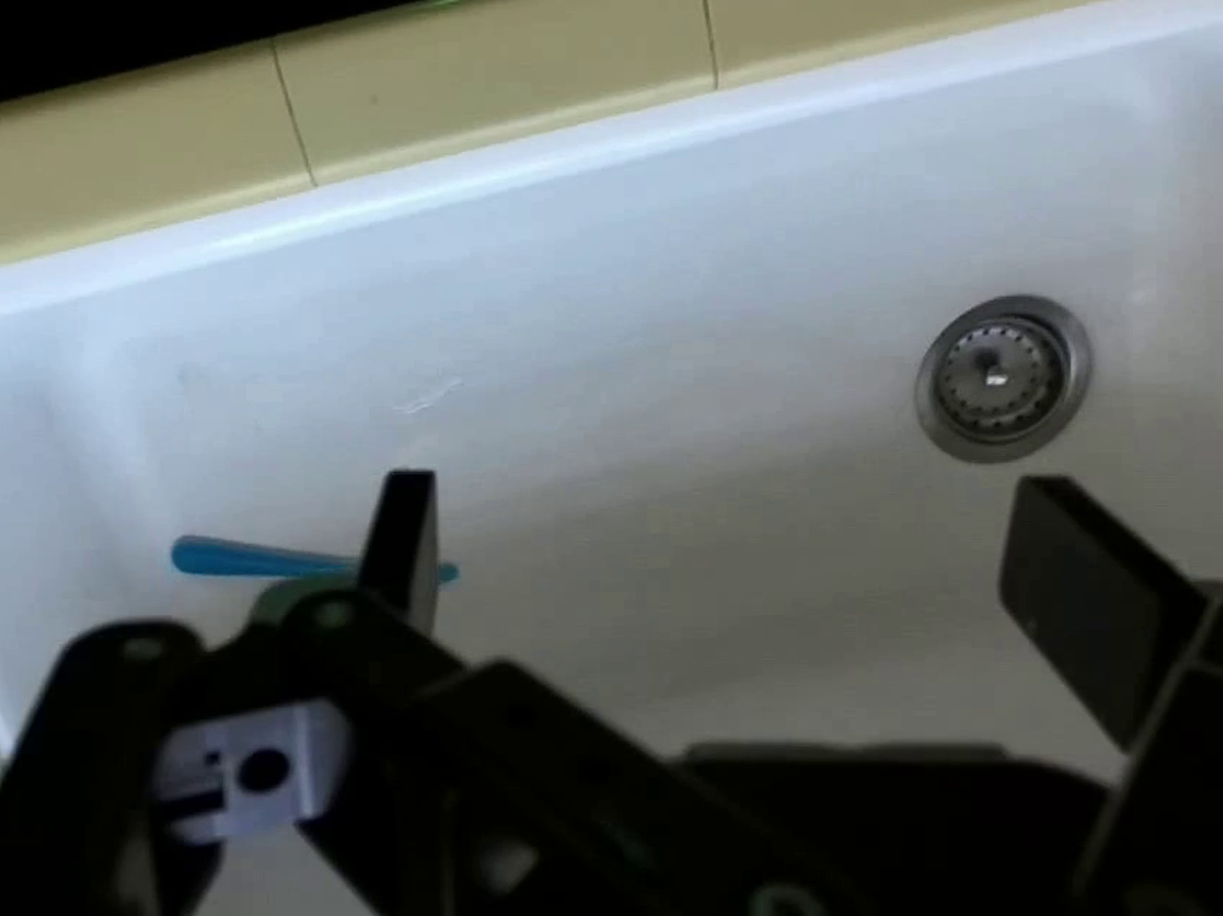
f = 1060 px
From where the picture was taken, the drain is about 25.9 inches away.
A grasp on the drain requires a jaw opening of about 4.4 inches.
